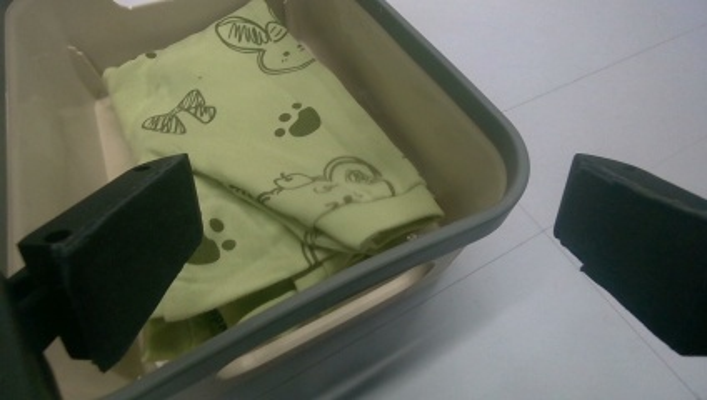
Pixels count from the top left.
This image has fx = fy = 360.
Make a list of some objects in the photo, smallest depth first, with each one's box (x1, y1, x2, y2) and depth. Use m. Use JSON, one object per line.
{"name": "green printed cloth", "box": [103, 0, 442, 335], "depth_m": 0.193}
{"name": "beige plastic basket", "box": [5, 0, 529, 398], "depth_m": 0.209}

